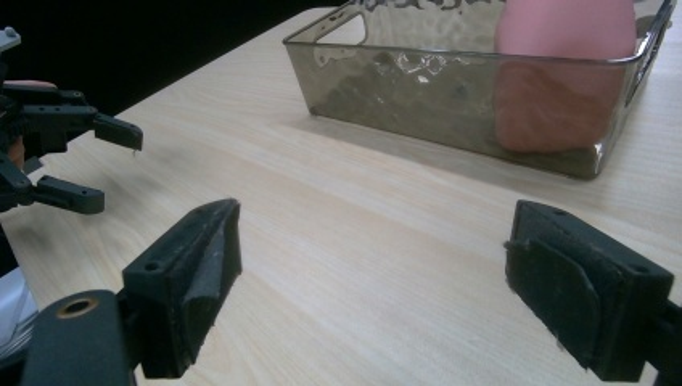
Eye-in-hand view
**From this vantage point, how far off is the pink bottle at (x=562, y=49)? A rough figure will do.**
about 18 centimeters

**How far away does point (x=229, y=306) sit from the point where this was shot? A rough figure will do.**
about 21 centimeters

**Please report the distance between the lens and the tray at (x=451, y=97). A rough figure will do.**
about 23 centimeters

**Range to point (x=581, y=172)? A rough figure will do.**
about 22 centimeters

**whats closer to the camera point (x=428, y=338) or point (x=230, y=293)**
point (x=428, y=338)

